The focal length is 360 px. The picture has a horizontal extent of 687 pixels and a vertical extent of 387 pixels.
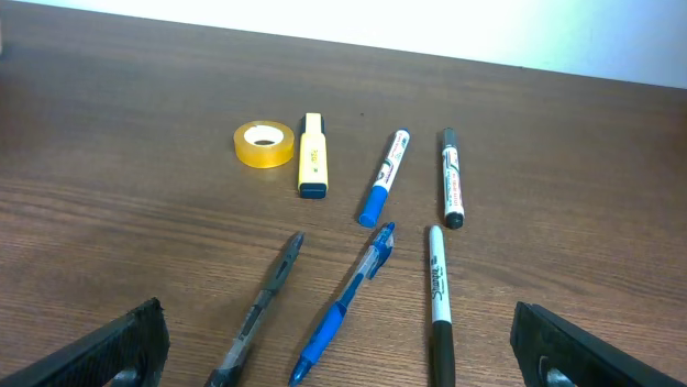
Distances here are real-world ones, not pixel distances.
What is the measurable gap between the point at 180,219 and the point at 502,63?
1.771ft

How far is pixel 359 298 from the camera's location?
250 millimetres

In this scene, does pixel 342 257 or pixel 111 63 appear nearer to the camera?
pixel 342 257

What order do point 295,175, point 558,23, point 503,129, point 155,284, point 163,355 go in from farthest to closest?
point 558,23 > point 503,129 > point 295,175 > point 155,284 > point 163,355

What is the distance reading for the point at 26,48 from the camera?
1.511 feet

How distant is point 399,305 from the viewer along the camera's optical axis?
0.249m

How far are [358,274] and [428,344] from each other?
0.213ft

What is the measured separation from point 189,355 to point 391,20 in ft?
1.722

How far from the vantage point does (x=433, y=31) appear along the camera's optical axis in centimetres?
55.5

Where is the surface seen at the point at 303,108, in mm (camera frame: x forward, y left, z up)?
(420, 47, 101)

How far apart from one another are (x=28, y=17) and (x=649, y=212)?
845 mm

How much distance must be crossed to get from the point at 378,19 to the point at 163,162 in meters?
0.395

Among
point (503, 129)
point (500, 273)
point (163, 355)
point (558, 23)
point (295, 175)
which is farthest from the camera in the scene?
point (558, 23)

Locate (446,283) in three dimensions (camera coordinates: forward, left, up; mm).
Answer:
(254, -73, -64)

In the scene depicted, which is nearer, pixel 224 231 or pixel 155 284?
pixel 155 284

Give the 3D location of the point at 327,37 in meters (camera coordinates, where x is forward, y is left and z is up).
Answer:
(0.575, 0.027, 0.253)

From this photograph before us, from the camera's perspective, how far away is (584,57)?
0.560 meters

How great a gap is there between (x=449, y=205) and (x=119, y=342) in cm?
27.2

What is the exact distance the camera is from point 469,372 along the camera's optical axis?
0.221 m

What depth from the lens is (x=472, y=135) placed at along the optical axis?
0.413m

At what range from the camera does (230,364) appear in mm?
205

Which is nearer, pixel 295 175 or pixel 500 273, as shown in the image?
pixel 500 273

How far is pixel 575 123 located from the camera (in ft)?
1.504
